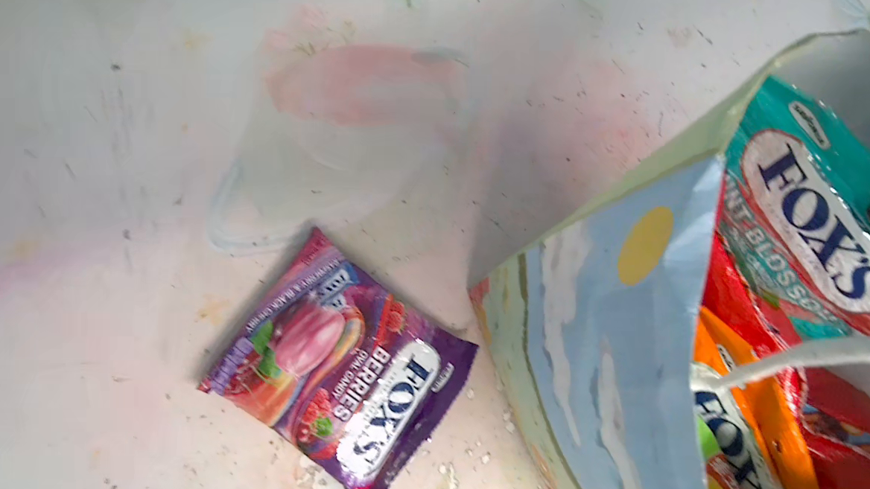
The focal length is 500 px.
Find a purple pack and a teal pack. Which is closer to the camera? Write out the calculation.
Purple pack: at (340, 367), depth ≈ 35.5 cm
Teal pack: at (846, 280), depth ≈ 23.2 cm
Comparison: 23.2 < 35.5
Closer: teal pack
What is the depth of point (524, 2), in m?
0.51
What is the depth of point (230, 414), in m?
0.37
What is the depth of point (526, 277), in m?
0.29
